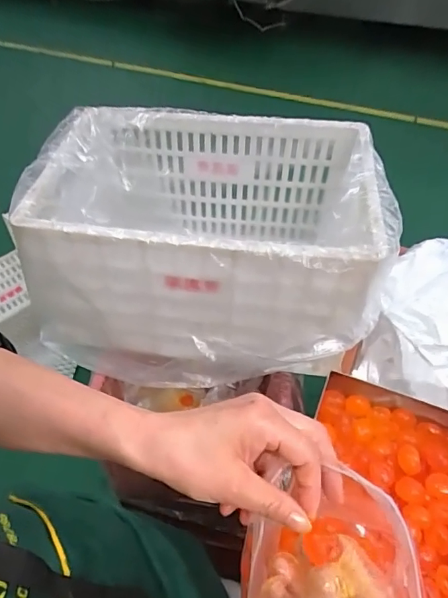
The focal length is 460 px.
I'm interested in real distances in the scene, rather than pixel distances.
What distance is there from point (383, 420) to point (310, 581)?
273 mm

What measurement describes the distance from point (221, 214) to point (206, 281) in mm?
310

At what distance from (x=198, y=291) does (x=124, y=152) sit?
13.65 inches

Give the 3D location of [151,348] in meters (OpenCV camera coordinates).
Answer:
(-0.118, 0.078, 0.743)

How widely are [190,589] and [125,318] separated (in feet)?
1.205

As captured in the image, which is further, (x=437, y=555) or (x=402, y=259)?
(x=402, y=259)

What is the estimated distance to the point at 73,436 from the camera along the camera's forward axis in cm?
32.8

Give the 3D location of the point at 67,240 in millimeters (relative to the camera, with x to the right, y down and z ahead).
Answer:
(-199, -75, 579)

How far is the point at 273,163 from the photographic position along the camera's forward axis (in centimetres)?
80.1

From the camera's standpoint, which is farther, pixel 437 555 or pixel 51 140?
pixel 51 140

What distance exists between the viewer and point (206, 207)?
0.887m

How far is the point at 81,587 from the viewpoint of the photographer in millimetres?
437

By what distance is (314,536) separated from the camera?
1.027 ft

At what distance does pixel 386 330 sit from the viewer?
2.764ft

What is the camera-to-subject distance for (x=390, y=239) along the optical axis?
558 millimetres

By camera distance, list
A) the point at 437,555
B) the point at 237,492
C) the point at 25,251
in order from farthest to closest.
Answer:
1. the point at 25,251
2. the point at 437,555
3. the point at 237,492

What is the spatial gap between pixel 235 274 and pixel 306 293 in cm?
9.7

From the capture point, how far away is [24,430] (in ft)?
1.116

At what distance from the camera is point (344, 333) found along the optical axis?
0.641 m

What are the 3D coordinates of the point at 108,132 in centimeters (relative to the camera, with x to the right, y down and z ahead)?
(-19.3, -27.8, 75.6)

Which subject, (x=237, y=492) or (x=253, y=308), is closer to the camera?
(x=237, y=492)

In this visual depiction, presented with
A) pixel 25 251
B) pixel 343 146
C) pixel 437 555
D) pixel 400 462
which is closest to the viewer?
pixel 437 555

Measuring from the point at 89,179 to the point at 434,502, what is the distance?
0.609m
